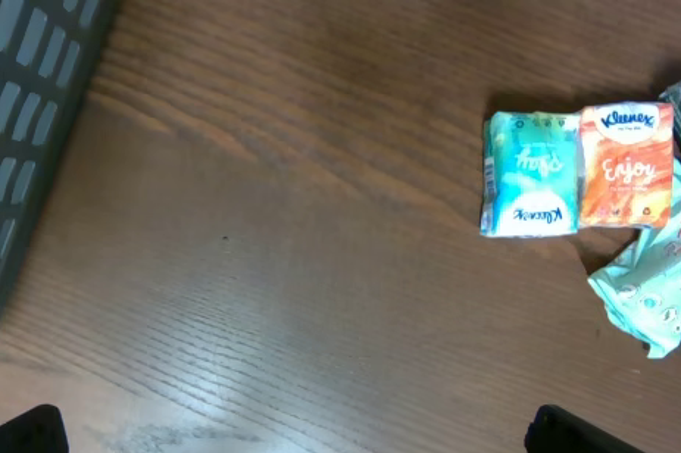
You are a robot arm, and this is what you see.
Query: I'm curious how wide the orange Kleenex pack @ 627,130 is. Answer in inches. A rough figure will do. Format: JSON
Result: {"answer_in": 2}
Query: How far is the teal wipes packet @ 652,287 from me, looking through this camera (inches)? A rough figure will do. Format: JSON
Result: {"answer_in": 11}
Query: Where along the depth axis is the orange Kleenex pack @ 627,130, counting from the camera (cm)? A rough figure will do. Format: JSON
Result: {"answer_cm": 28}
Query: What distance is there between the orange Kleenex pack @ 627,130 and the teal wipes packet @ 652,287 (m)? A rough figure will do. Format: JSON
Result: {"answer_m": 0.10}
